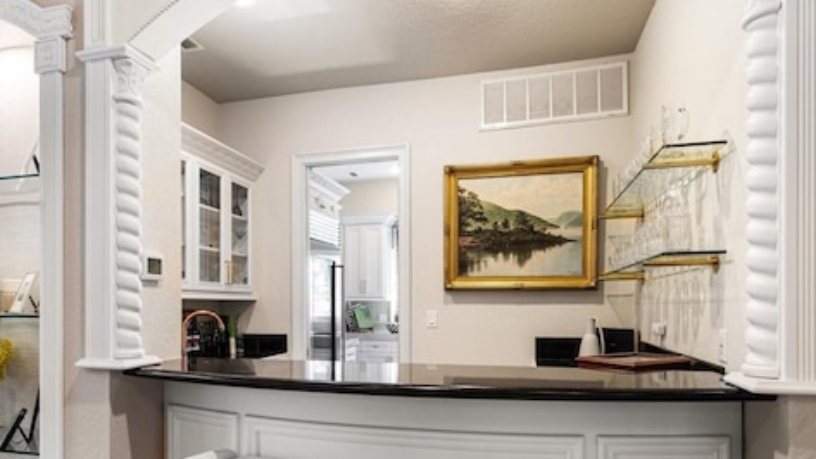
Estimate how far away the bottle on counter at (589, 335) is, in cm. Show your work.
Endpoints: (588, 317), (590, 356)
Actual size ≈ 23.2 cm
Apparent size = √((590 - 588)² + (356 - 317)²) = 39 px
Focal length ≈ 530 px
Distance from the camera = focal length · actual size / apparent size = 530 · 23.2 / 39 = 315.3 cm
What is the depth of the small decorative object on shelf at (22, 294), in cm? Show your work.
Endpoints: (27, 273), (27, 313)
Actual size ≈ 16.7 cm
Apparent size = 313 - 273 = 40 px
Distance from the camera = focal length · actual size / apparent size = 530 · 16.7 / 40 = 221.3 cm
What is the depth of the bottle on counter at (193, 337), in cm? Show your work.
Endpoints: (195, 318), (193, 357)
Actual size ≈ 25.9 cm
Apparent size = √((195 - 193)² + (357 - 318)²) = 39 px
Distance from the camera = focal length · actual size / apparent size = 530 · 25.9 / 39 = 352.0 cm
